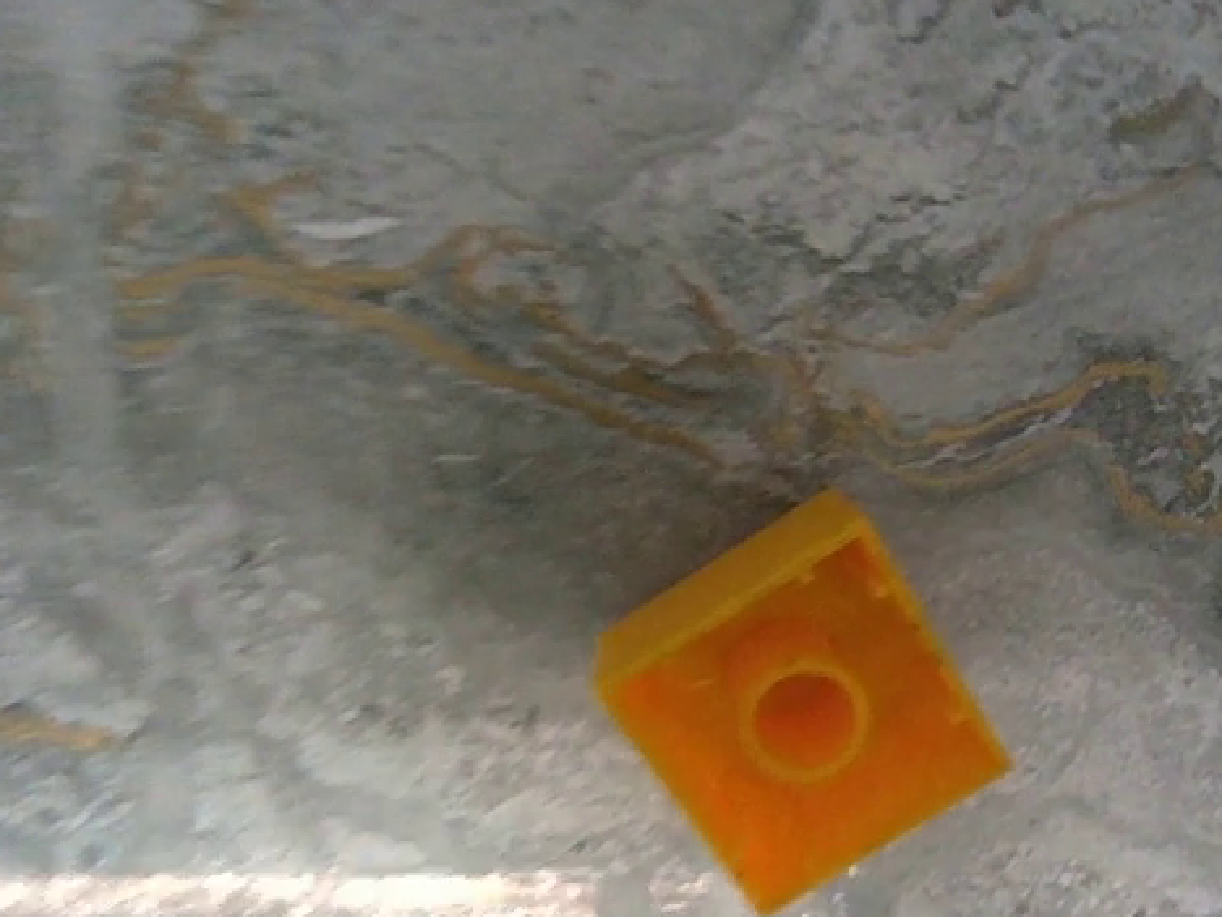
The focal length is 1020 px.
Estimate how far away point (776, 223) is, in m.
0.111
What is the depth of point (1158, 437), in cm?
12.2
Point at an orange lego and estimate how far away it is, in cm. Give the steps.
Location: (789, 691)
Edge pixels: (708, 566), (880, 846)
Size in the image = √((880 − 708)² + (846 − 566)²) = 329 px
Real size ≈ 3.5 cm
Distance from the camera = focal length × real size / size in the image = 1020 × 3.5 / 329 = 10.9 cm
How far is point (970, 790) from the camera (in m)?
0.105
